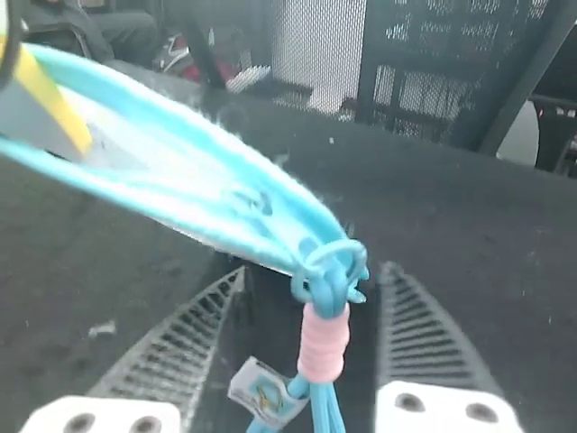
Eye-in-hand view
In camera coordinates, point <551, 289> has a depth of 0.29m.
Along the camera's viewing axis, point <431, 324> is 0.10m out.
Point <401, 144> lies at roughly 0.45m from the camera.
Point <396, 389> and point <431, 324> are 0.03m apart.
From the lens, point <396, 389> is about 0.08m away.
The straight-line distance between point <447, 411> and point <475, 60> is 0.43m.
